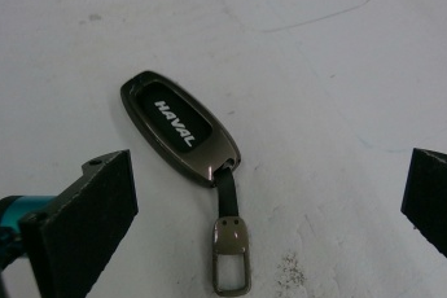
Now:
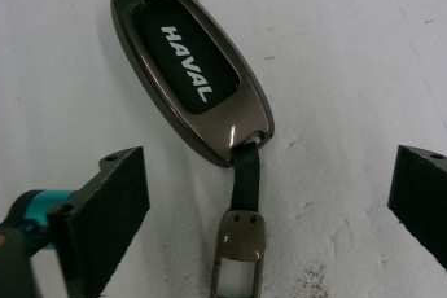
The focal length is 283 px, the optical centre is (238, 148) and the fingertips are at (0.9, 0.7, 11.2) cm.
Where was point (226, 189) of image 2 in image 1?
[213, 205]
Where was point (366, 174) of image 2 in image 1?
[313, 181]
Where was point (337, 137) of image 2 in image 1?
[288, 159]
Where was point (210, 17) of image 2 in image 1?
[186, 91]
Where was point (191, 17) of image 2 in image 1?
[174, 94]
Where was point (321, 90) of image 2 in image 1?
[270, 128]
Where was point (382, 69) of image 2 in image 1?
[309, 109]
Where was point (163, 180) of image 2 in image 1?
[167, 206]
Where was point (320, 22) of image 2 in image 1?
[261, 85]
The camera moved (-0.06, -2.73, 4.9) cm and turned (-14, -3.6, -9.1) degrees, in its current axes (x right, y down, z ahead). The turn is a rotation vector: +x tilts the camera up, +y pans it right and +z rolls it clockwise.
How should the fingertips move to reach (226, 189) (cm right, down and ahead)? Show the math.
Same point in image 1: (213, 205)
Lens distortion: small
Corrected for the turn = (213, 205) rotated by (14, 3.6, 9.1) degrees = (228, 132)
Disparity in y = 132 − 189 = -57 px
Pixels from centre = 132 − 148 = -16 px
Depth = (focal length × move down − pixels from centre × move ahead) ÷ disparity = (283 × (-2.73) − (-16) × 4.9) ÷ (-57) = (-772.59 − (-78.4)) ÷ (-57) = -694.19 ÷ (-57) = 12.2 cm
Right of the camera = (x − centre x) × depth ÷ focal length = (226 − 238) × 12.2 ÷ 283 = -0.5 cm
Down from the camera = (y − centre y) × depth ÷ focal length = (189 − 148) × 12.2 ÷ 283 = 1.8 cm
Offset = (right, down, depth) − fingertips = (-0.5, 1.8, 12.2) − (0.9, 0.7, 11.2) = (-1.4, 1.1, 1.0) cm
Would the fingertips close on that exact spot? maybe
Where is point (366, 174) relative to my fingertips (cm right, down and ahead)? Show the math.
Same point in image 1: (313, 181)
Lens distortion: small
Corrected for the turn = (313, 181) rotated by (14, 3.6, 9.1) degrees = (331, 125)
Disparity in y = 125 − 174 = -49 px
Pixels from centre = 125 − 148 = -23 px
Depth = (focal length × move down − pixels from centre × move ahead) ÷ disparity = (283 × (-2.73) − (-23) × 4.9) ÷ (-49) = (-772.59 − (-112.7)) ÷ (-49) = -659.89 ÷ (-49) = 13.5 cm
Right of the camera = (x − centre x) × depth ÷ focal length = (366 − 238) × 13.5 ÷ 283 = 6.1 cm
Down from the camera = (y − centre y) × depth ÷ focal length = (174 − 148) × 13.5 ÷ 283 = 1.2 cm
Offset = (right, down, depth) − fingertips = (6.1, 1.2, 13.5) − (0.9, 0.7, 11.2) = (5.2, 0.5, 2.3) cm
Would the fingertips close on that exact spot? no
